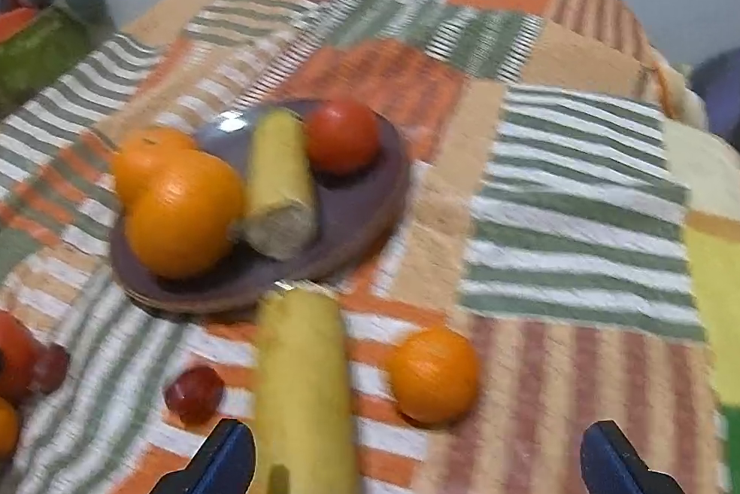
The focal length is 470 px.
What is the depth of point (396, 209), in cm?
25.2
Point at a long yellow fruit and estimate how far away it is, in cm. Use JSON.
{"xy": [306, 419], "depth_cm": 15.1}
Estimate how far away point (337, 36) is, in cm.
40.6
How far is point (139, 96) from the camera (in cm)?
38.5
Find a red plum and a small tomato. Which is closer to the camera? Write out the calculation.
Red plum: at (195, 396), depth ~ 17.6 cm
Small tomato: at (344, 136), depth ~ 24.6 cm
Depths: 17.6 < 24.6
Closer to the camera: red plum
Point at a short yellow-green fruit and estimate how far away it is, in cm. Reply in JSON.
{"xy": [277, 181], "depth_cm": 22.1}
